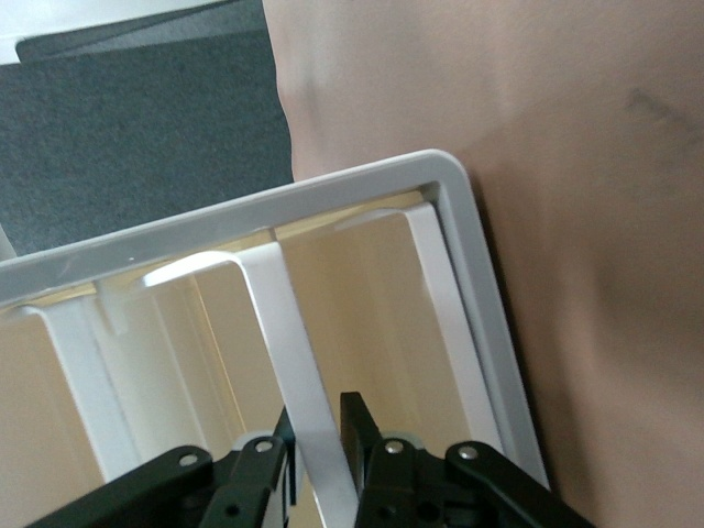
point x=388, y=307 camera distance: 0.181 m
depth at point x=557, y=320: 0.153 m
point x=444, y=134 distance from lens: 0.190 m
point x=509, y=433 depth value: 0.181 m
